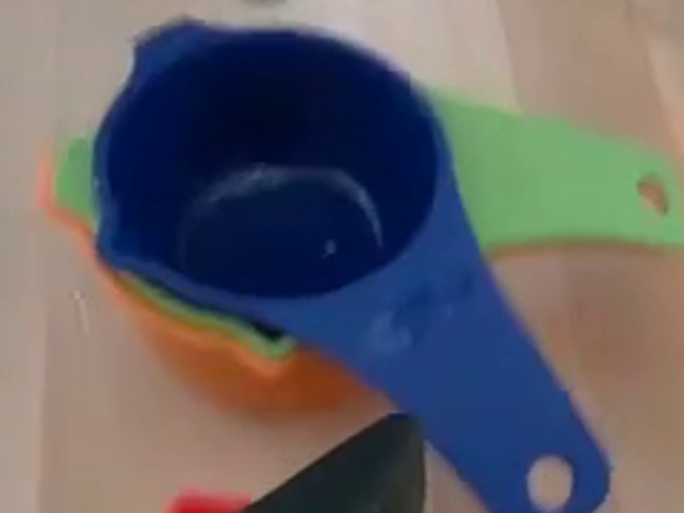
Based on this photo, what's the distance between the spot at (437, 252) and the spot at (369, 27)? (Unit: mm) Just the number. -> 137
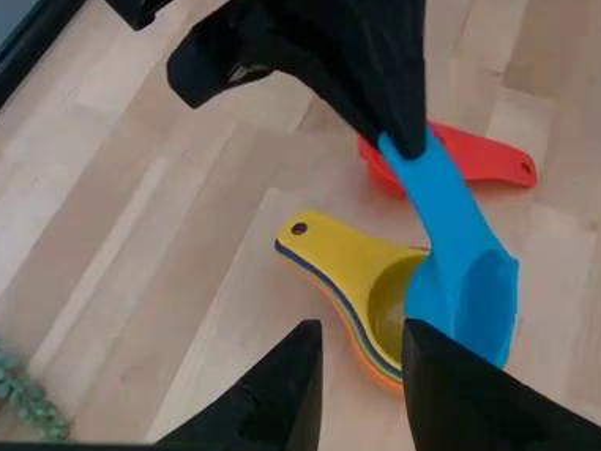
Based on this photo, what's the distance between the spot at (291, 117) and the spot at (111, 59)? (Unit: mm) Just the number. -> 171
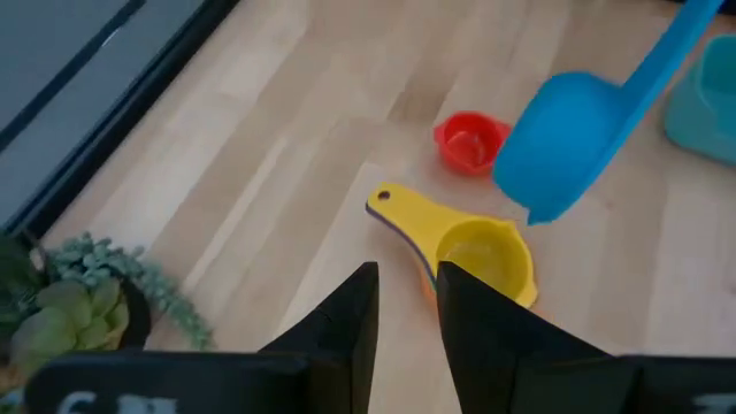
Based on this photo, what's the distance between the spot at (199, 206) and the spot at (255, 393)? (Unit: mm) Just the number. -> 357
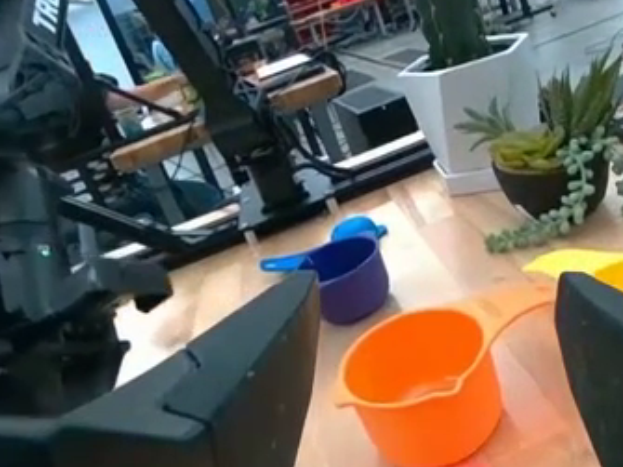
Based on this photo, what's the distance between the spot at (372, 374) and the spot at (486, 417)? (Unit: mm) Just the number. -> 74
